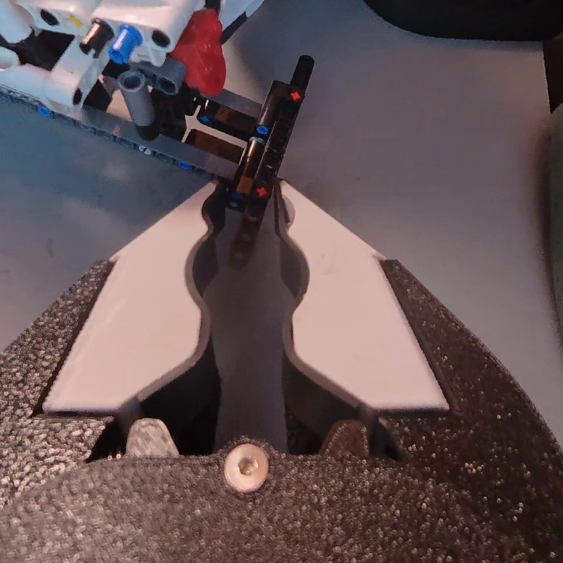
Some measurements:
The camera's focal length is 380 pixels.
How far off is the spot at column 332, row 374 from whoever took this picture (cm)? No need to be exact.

7cm.

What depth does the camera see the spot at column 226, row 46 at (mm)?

188mm.

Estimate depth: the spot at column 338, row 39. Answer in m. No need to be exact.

0.21m.

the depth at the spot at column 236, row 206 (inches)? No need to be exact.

6in.

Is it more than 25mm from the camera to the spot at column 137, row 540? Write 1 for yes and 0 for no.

1

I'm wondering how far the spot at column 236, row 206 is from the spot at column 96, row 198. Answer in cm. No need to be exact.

6cm.

